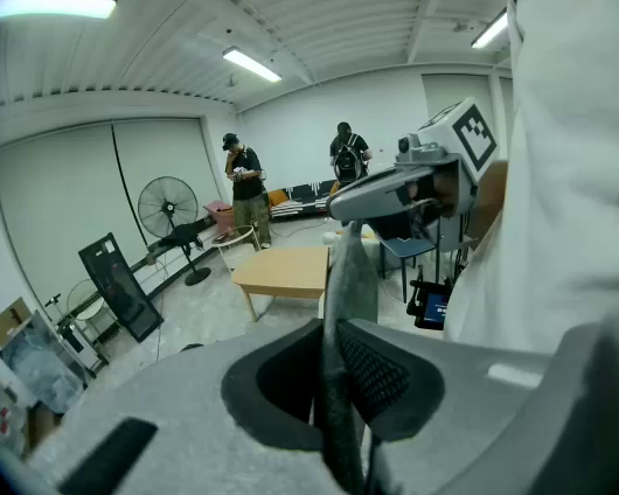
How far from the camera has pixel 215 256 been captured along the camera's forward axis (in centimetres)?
303.1

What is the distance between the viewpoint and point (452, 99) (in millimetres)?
2036

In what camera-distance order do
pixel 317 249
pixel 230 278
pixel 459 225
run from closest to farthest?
1. pixel 459 225
2. pixel 317 249
3. pixel 230 278

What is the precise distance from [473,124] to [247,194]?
2584mm

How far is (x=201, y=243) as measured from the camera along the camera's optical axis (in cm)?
297.4

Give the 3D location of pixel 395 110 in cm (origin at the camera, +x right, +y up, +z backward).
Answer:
(160.2, 262.1, -255.0)

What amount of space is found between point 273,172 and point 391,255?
354.1 centimetres

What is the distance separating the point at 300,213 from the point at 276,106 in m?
2.49

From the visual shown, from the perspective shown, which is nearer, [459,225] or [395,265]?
[459,225]

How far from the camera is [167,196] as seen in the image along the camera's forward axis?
1956 mm

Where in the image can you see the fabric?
(350, 278)

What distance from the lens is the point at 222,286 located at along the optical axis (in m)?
2.08

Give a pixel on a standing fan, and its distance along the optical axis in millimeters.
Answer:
(168,213), 1987 millimeters

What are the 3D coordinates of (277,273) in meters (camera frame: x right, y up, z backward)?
(-0.224, -0.184, -1.228)

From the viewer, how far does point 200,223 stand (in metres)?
3.20

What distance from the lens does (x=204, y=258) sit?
3028mm

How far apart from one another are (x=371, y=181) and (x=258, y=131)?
4.52 metres

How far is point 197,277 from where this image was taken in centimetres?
237.4

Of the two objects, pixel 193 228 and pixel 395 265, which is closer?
pixel 395 265
